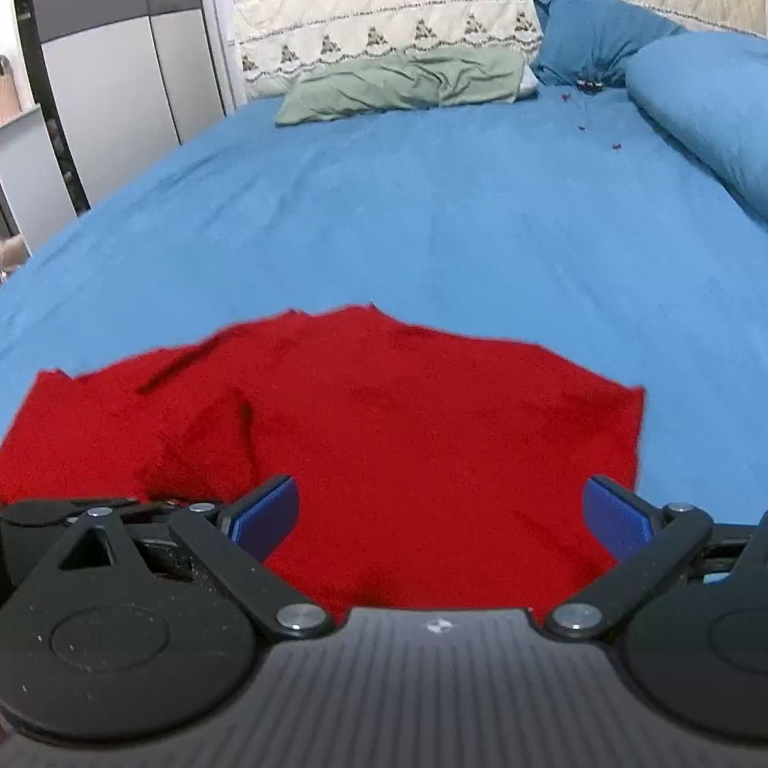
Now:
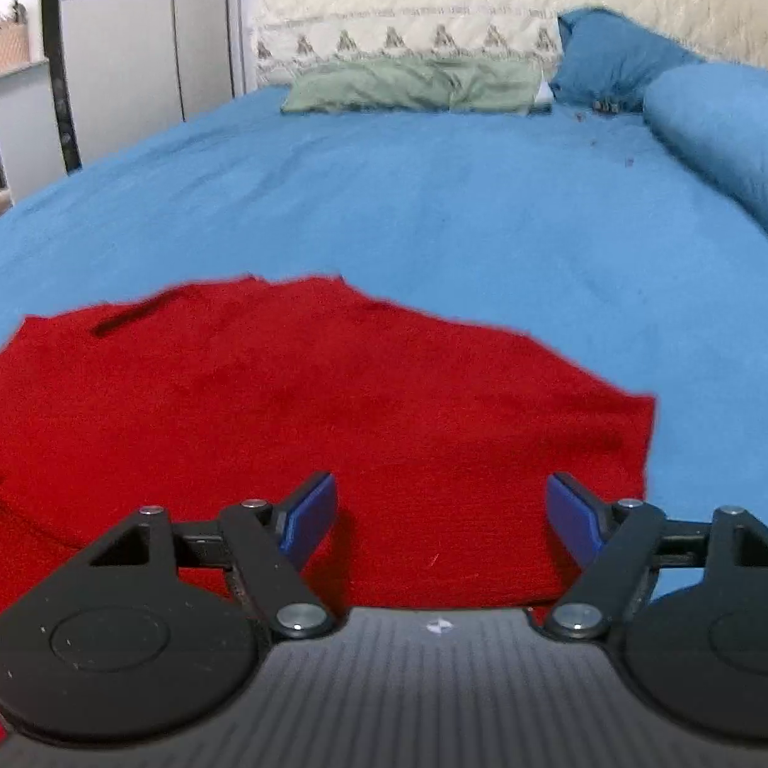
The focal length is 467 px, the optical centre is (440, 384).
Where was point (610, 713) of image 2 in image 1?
on the gripper
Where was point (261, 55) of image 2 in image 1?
[247, 68]
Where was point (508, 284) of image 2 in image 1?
[518, 296]
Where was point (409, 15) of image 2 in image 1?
[387, 12]
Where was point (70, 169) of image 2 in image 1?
[79, 207]
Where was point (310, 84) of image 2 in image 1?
[301, 94]
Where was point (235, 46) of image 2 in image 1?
[219, 63]
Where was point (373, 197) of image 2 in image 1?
[385, 217]
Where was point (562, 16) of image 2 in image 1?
out of view
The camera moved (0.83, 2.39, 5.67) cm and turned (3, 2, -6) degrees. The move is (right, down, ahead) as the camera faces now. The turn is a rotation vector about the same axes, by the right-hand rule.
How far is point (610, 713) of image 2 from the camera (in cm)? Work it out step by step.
Match in image 1: it moves with the camera, so can't triangulate
Depth ≈ 4.0 cm
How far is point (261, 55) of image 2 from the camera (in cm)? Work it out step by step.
Match in image 1: (247, 68)
Lens distortion: too large to triangulate
Depth ≈ 121.1 cm
